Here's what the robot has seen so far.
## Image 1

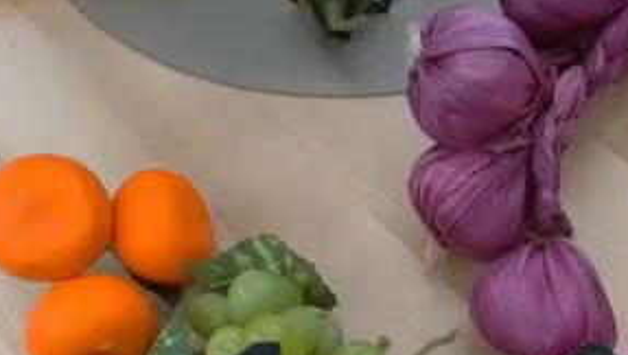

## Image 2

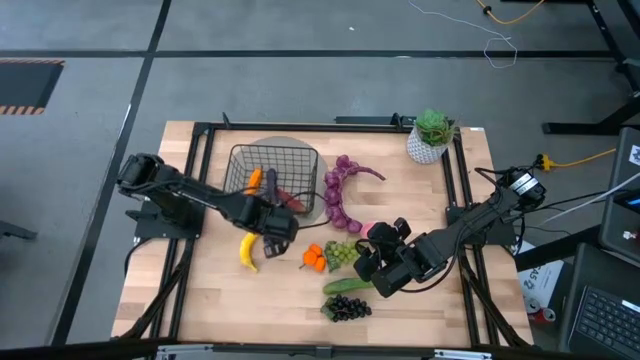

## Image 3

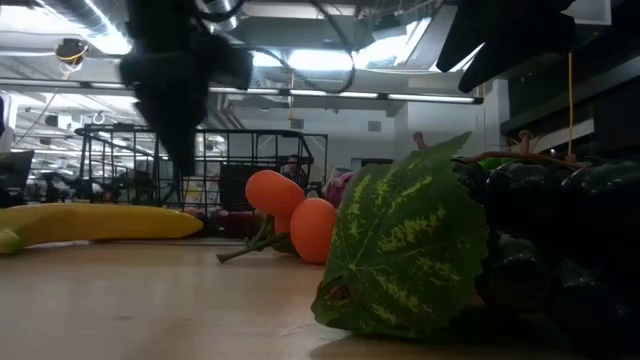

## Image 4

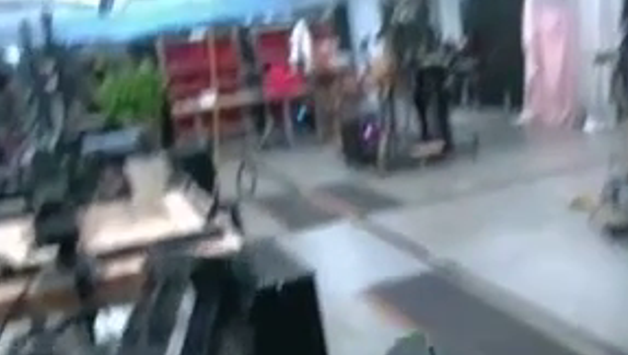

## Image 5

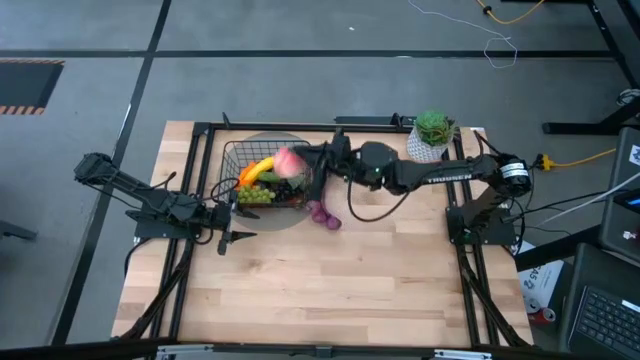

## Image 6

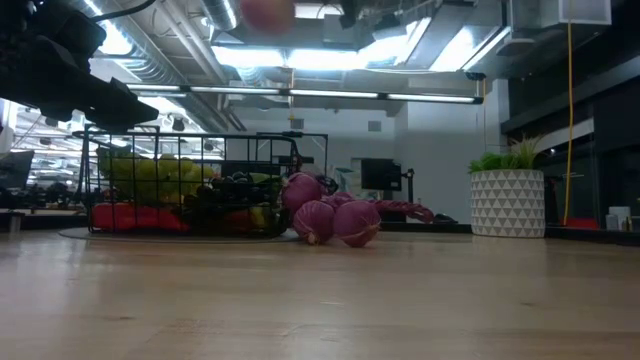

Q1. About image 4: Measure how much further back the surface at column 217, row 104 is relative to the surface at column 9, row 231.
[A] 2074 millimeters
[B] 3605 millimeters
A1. B

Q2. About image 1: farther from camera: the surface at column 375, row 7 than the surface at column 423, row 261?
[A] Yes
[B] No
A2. A

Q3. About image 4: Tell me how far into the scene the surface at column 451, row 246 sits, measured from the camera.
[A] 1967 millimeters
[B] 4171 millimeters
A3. B

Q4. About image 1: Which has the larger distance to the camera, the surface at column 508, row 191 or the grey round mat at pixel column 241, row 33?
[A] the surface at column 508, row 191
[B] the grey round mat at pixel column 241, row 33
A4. B

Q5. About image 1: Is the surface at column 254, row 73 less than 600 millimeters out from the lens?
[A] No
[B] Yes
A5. B

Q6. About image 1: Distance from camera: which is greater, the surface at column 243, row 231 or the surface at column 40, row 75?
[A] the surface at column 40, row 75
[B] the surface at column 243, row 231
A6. A

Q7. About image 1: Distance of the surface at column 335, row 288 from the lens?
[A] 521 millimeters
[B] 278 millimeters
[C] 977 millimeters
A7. B

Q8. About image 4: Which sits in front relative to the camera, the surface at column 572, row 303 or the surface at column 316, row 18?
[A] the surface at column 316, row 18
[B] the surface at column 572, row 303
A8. B

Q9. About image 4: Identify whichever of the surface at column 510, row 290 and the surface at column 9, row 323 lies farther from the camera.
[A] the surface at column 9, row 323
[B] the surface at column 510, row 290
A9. B

